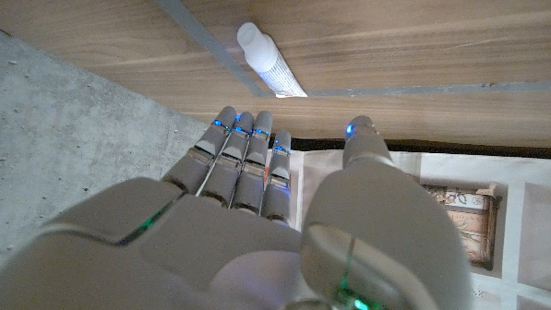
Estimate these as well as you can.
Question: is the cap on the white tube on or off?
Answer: the white tube looks closed, with its cap on.

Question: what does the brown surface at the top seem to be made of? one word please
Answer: wood

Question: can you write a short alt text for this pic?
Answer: a grey robot hand with small glowing lights reaches towards a white tube on a brown wood-grain surface.

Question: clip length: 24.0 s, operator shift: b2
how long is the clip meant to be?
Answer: the clip is listed as 24.0 s long.

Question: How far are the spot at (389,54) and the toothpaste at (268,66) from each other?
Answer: 3.8 in.

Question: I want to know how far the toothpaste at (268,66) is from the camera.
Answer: 6.4 in.

